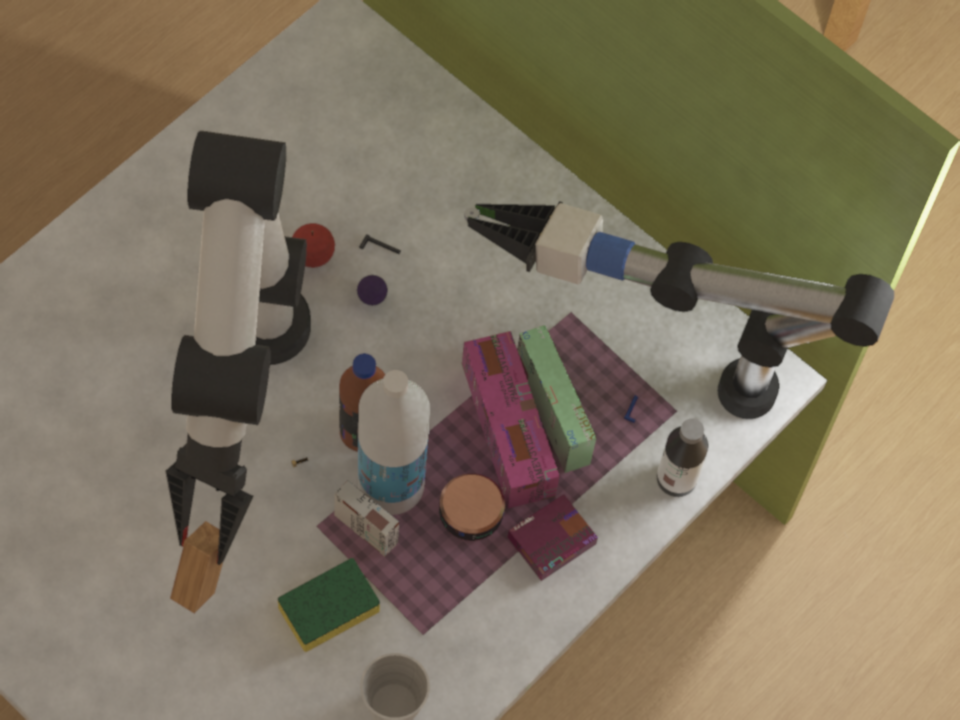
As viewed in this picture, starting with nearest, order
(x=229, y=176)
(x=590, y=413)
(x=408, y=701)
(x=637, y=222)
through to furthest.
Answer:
1. (x=229, y=176)
2. (x=408, y=701)
3. (x=590, y=413)
4. (x=637, y=222)

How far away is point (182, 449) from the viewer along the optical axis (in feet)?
8.878

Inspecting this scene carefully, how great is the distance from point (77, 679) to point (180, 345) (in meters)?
0.572

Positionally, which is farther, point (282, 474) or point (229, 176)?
point (282, 474)

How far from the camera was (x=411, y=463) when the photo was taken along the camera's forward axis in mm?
2941

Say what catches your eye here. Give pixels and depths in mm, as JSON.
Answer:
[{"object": "ball", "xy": [372, 290], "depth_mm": 3177}, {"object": "block", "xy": [197, 569], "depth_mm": 2772}]

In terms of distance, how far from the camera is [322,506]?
307.5cm

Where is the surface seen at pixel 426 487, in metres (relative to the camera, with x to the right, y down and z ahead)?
(-0.071, 0.169, 3.092)

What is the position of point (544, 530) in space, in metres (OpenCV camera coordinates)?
(0.084, 0.222, 3.045)

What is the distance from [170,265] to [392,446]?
0.527m

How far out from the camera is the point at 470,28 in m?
3.387

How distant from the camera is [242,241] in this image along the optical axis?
8.521ft

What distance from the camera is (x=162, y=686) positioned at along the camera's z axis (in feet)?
9.688

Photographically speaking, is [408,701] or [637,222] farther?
[637,222]

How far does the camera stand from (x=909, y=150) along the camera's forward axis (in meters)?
2.795

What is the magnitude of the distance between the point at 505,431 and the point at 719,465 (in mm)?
300

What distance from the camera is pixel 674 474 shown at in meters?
3.048

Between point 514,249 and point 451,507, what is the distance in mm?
346
